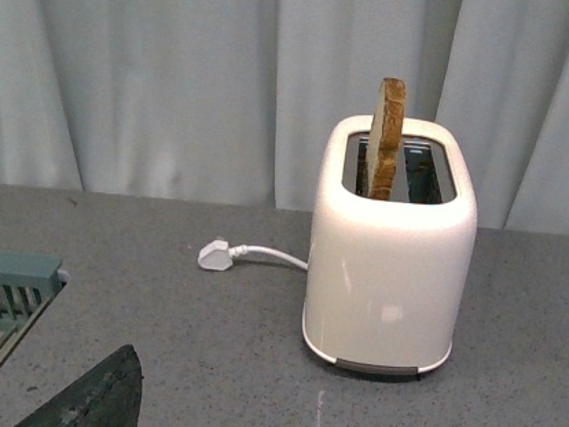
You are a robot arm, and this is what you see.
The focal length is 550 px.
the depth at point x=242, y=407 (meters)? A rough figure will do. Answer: 0.44
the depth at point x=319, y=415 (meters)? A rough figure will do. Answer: 0.44
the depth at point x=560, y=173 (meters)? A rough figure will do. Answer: 0.66
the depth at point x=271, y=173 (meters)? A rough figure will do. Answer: 0.74
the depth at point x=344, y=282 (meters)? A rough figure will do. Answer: 0.43
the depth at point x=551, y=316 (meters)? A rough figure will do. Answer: 0.56
